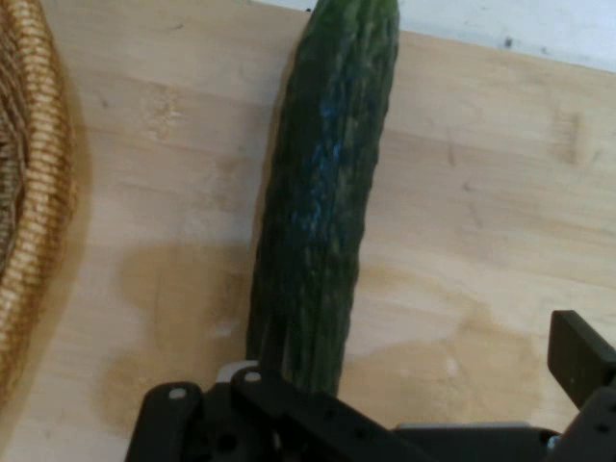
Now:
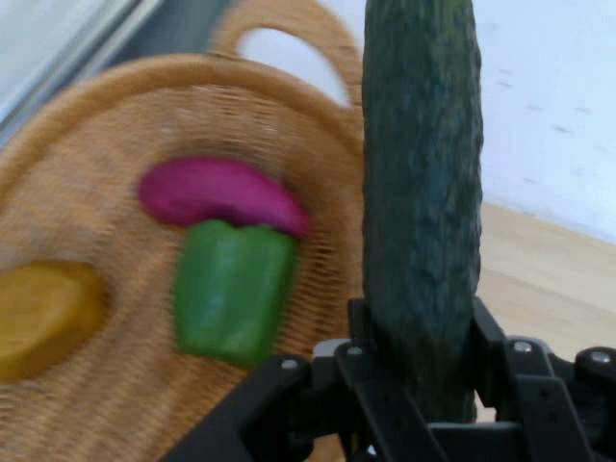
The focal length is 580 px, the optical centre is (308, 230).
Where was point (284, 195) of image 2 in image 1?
out of view
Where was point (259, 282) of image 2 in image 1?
out of view
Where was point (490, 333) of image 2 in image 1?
on the gripper
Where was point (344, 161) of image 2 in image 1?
out of view
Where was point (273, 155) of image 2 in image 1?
out of view
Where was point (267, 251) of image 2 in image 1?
out of view
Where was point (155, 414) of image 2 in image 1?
out of view
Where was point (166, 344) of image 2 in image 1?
out of view
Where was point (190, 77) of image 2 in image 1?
out of view
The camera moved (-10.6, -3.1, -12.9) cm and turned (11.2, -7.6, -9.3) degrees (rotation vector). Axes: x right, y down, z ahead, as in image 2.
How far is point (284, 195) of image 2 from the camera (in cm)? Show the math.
Match in image 1: out of view, so can't triangulate
Estimated depth ≈ 37.1 cm
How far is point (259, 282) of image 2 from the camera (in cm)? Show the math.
Match in image 1: out of view, so can't triangulate
Estimated depth ≈ 32.6 cm
